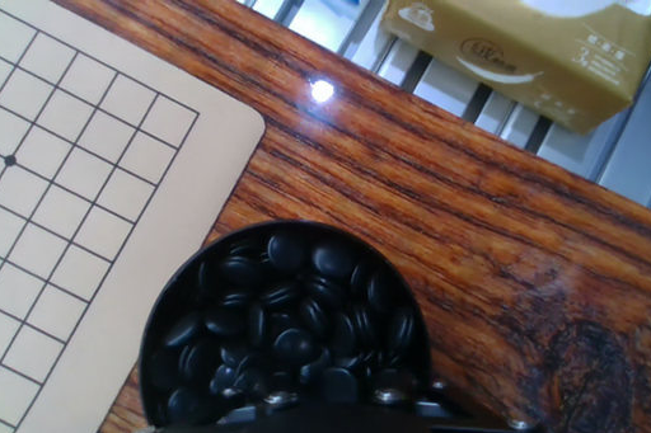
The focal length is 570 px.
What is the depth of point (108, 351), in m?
0.291
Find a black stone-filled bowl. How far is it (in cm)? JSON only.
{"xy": [285, 315], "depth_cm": 26.6}
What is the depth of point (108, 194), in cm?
30.0
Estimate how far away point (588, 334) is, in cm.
32.0
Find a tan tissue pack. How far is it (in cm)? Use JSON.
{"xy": [560, 52], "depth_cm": 28.1}
